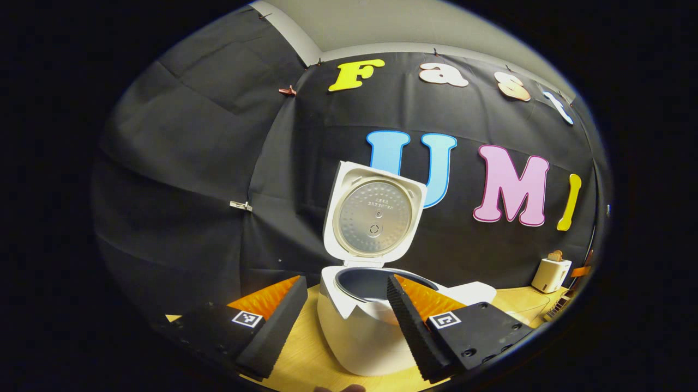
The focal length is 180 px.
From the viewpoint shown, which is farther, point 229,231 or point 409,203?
point 229,231

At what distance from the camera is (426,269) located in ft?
1.840

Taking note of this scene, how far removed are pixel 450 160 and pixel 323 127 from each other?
57.1 centimetres

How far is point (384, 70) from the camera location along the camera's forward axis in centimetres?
69.4

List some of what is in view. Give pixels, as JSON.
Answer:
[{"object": "open rice cooker", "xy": [365, 321]}]

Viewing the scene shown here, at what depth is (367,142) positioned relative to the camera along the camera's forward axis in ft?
2.165

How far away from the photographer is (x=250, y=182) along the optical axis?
627 mm

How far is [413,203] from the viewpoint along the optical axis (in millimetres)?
432

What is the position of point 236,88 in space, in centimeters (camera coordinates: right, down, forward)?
(-47.5, -53.7, 47.4)

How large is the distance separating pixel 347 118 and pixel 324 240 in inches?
24.27

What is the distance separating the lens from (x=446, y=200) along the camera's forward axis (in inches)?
21.09

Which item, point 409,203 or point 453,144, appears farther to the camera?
point 453,144

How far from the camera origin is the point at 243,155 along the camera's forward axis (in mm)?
586

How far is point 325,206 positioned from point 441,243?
0.472 meters

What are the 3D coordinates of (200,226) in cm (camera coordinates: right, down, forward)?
(-49.2, 9.8, 41.7)

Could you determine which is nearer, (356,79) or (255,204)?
(255,204)

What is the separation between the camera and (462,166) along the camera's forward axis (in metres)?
0.513

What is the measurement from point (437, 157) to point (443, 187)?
4.86 inches
